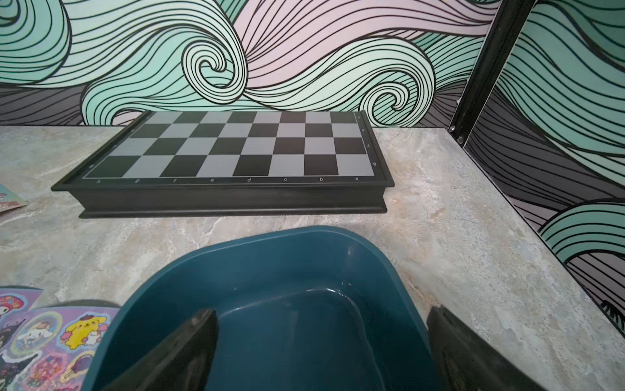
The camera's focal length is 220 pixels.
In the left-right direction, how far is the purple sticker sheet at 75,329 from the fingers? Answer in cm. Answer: Approximately 18.6 centimeters left.
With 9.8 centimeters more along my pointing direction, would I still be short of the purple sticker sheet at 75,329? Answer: No
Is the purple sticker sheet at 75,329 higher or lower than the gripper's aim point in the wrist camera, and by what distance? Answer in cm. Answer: Shift 7.3 centimeters down to line up.
